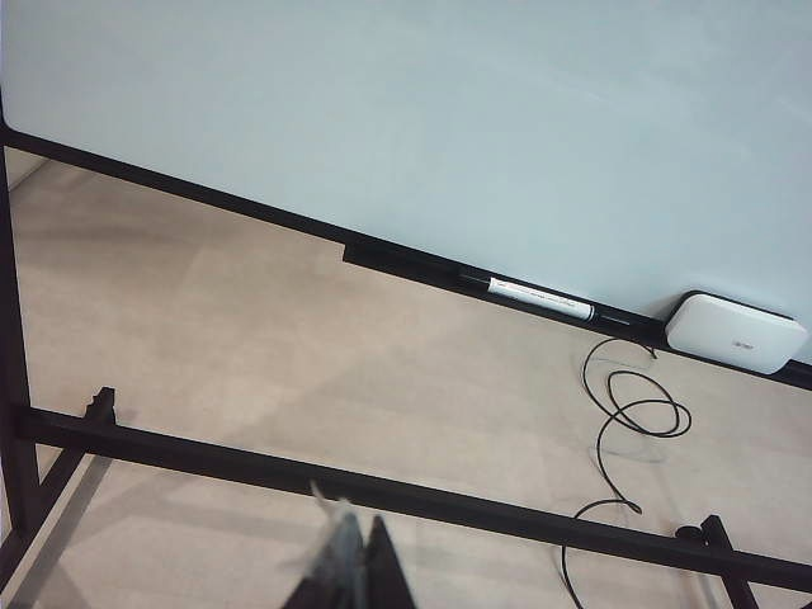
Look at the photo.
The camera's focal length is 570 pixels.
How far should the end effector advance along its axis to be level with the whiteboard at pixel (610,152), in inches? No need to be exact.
16 inches

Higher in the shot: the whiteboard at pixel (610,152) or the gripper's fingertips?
the whiteboard at pixel (610,152)

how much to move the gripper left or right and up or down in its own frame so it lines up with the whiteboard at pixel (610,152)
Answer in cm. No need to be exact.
16 centimeters to the right / 4 centimeters down

